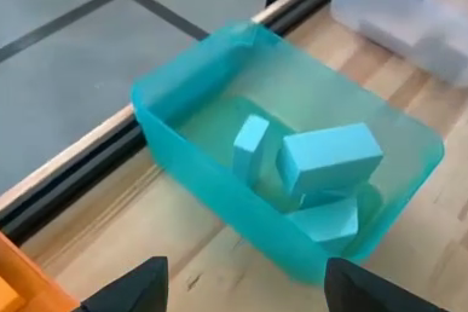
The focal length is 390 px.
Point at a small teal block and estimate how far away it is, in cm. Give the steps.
Location: (329, 157)
Endpoints: (279, 168), (381, 150)
Size in pixels = √((381 − 279)² + (168 − 150)²) = 104 px
Actual size ≈ 6.7 cm
Depth = focal length × actual size / size in pixels = 390 × 6.7 / 104 = 25.1 cm
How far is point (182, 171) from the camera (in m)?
0.282
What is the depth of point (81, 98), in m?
1.460
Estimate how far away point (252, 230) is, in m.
0.264
